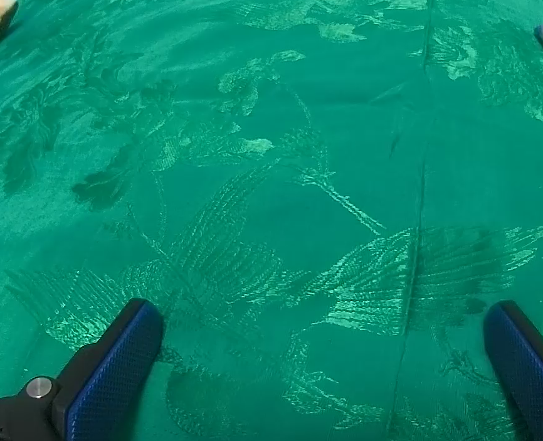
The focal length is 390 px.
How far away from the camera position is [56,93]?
189 mm

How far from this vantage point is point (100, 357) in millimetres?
79

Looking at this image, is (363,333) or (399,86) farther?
(399,86)

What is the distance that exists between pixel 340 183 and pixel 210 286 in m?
0.05

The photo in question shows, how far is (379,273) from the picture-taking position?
0.10 m

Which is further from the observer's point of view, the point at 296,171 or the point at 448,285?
the point at 296,171

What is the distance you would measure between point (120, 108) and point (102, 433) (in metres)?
0.14

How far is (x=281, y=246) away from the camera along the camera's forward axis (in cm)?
11.0

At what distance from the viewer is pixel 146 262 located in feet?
0.37

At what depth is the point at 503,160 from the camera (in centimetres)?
11.7

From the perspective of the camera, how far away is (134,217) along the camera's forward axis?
0.12 m

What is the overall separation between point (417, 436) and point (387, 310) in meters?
0.03

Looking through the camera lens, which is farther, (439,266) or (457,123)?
(457,123)

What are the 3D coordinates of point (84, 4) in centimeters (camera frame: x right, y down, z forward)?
(-18.2, -19.5, 29.0)

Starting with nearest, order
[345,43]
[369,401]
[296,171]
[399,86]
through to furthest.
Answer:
1. [369,401]
2. [296,171]
3. [399,86]
4. [345,43]

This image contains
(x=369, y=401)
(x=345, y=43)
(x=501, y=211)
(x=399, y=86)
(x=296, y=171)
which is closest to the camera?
(x=369, y=401)

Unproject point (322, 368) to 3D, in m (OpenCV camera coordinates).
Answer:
(0.011, 0.036, 0.088)

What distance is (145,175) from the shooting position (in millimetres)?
136

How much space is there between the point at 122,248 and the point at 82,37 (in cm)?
20.4

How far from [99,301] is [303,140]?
0.09 metres

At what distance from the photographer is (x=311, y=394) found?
0.277ft

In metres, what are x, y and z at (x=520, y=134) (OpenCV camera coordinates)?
(0.095, -0.032, 0.123)

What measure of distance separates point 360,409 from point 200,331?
45mm
